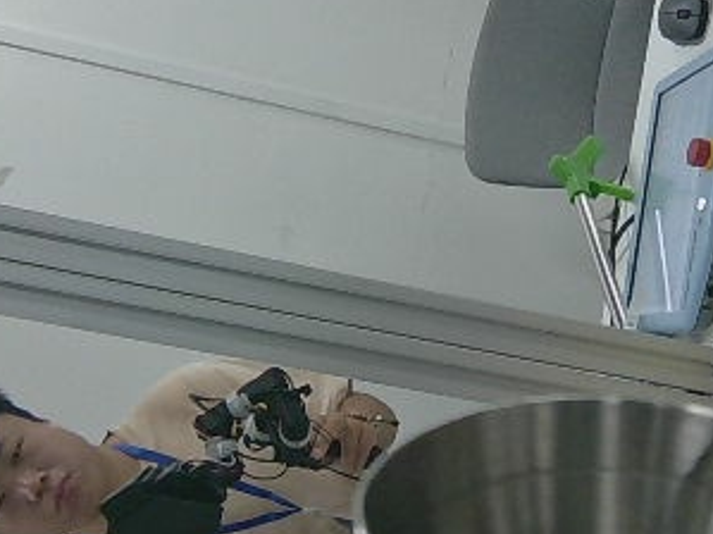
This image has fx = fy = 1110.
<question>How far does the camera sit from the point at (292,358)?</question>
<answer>~26.4 inches</answer>
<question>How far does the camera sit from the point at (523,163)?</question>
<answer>~81.9 inches</answer>
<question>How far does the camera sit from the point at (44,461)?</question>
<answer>~66.8 inches</answer>
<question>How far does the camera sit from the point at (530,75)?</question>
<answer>~83.6 inches</answer>
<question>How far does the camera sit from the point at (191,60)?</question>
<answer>~104.9 inches</answer>
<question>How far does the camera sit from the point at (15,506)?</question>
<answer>~65.3 inches</answer>
